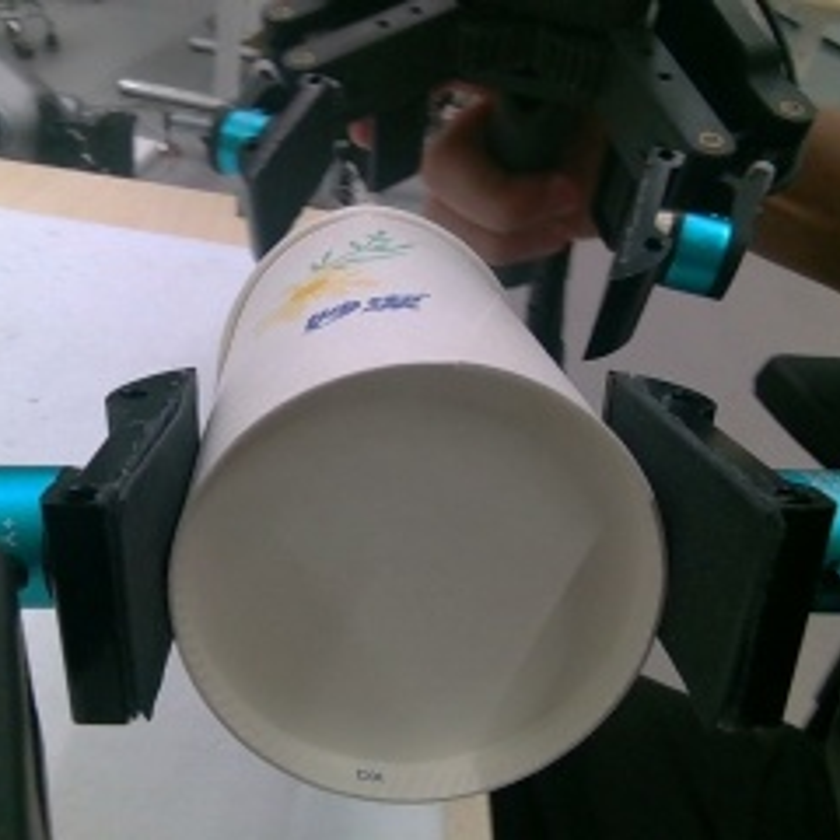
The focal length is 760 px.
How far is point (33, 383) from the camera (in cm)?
33.0
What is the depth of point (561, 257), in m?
0.25
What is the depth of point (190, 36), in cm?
334.4
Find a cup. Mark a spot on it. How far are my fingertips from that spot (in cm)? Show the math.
Where the fingertips would meet: pixel (397, 469), depth ≈ 11.4 cm
Cup: pixel (418, 572), depth ≈ 8.0 cm
Ahead = object depth - fingertip depth = 8.0 - 11.4 = -3.4 cm
Right of the fingertips ≈ -0.1 cm
Down from the fingertips ≈ 0.9 cm
Total distance = sqrt(ahead^2 + right^2 + down^2) = sqrt((-3.4)^2 + (-0.1)^2 + 0.9^2) = 3.5 cm
